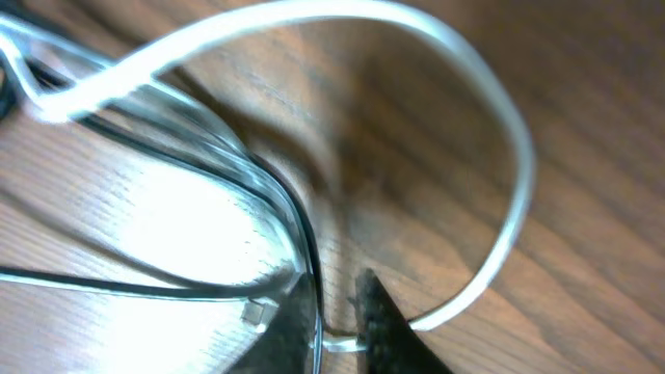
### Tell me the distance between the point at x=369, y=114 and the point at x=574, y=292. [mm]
104

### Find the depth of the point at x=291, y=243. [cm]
12.3

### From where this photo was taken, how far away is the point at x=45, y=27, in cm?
10.0

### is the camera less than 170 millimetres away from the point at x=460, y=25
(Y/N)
Y

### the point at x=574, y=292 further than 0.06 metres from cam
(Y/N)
Y

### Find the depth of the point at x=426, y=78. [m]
0.103

